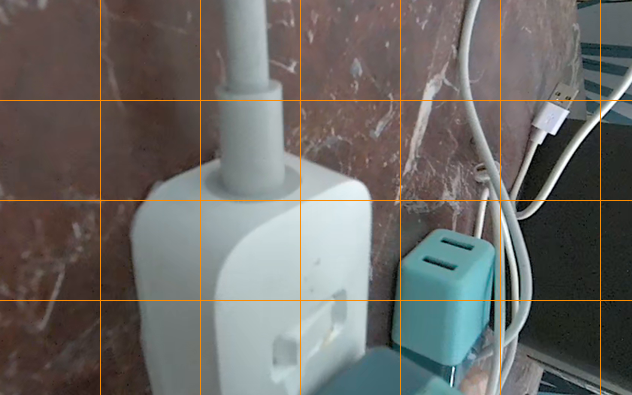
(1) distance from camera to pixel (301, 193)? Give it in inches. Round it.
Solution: 3 inches.
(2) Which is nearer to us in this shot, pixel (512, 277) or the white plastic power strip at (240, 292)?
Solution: The white plastic power strip at (240, 292).
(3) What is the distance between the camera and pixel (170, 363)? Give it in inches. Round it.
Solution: 4 inches.
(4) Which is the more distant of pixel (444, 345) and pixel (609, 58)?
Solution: Pixel (609, 58).
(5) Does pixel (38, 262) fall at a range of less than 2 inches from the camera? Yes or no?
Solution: No.
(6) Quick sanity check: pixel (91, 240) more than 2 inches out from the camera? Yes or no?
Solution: Yes.
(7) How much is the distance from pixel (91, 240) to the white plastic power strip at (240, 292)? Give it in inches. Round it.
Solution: 1 inch.
